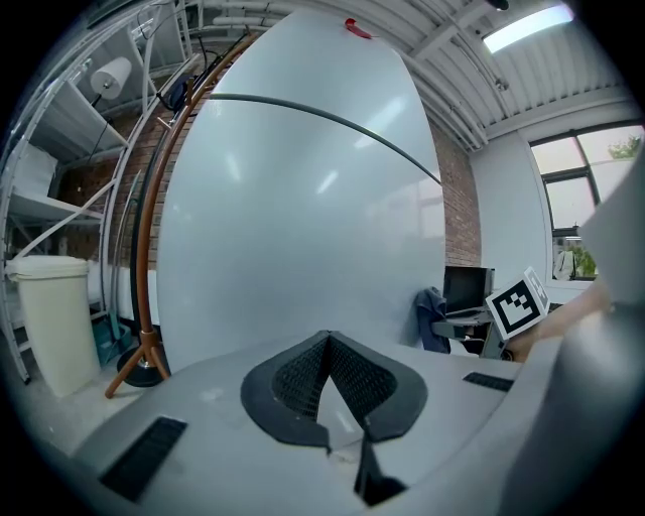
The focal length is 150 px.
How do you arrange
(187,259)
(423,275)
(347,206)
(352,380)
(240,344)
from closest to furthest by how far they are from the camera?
(352,380) → (187,259) → (240,344) → (347,206) → (423,275)

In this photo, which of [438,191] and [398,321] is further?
[438,191]

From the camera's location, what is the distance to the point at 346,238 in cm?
19.3

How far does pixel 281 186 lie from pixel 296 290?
4.75 inches

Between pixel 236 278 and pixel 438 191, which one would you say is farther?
pixel 438 191

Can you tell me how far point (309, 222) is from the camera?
174 millimetres

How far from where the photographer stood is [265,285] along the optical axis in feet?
0.516

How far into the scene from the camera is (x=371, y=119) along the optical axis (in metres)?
0.211

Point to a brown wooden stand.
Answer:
(144, 252)

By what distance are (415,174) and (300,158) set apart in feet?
0.760

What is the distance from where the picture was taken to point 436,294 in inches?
9.90

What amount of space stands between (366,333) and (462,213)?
2204 millimetres

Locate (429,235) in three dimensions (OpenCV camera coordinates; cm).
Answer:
(21.5, -4.4, 27.8)

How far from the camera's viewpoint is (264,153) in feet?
0.499

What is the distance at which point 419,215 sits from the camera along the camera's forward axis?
0.259m

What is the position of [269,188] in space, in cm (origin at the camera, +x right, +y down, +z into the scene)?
(-6.3, -7.6, 15.7)

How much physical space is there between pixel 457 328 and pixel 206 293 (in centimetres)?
34.9

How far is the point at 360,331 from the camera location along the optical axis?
0.209m
